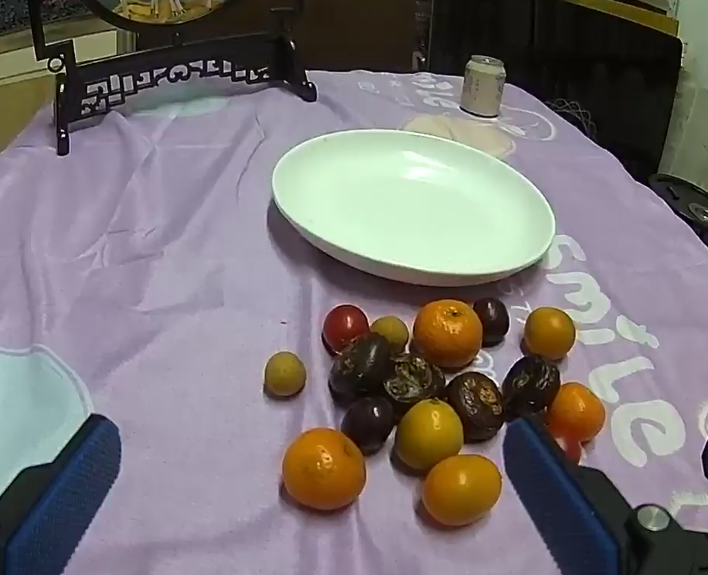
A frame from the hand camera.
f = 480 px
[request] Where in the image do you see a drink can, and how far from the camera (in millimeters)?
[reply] column 485, row 86, 667 millimeters
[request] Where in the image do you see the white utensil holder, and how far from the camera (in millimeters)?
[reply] There isn't a white utensil holder in this view.
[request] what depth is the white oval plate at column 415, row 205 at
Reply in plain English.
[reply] The range from the camera to the white oval plate at column 415, row 205 is 445 millimeters.
